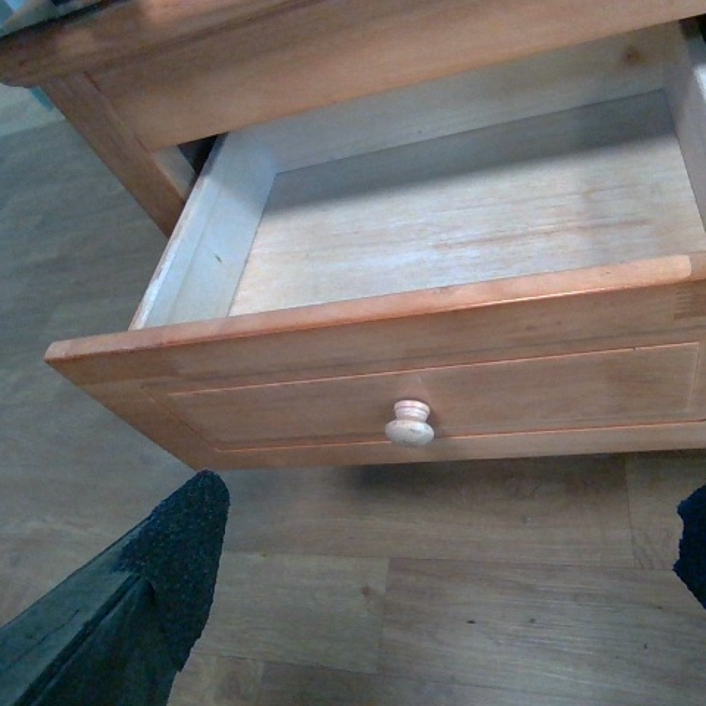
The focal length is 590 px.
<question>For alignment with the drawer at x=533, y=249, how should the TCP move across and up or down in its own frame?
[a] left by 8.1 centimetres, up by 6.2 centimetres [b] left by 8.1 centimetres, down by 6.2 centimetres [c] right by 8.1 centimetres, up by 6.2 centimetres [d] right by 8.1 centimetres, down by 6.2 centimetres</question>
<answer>[d] right by 8.1 centimetres, down by 6.2 centimetres</answer>
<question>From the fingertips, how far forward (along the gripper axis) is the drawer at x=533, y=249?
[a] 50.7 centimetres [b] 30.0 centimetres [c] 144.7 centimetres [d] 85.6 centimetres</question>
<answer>[b] 30.0 centimetres</answer>
